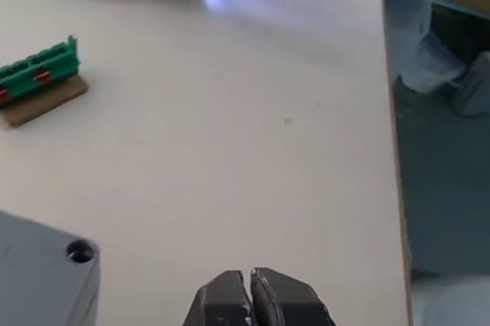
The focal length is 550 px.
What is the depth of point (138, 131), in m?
0.251
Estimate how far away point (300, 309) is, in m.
0.077
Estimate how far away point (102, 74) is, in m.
0.267
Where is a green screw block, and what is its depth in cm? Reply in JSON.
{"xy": [45, 70], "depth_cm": 24.3}
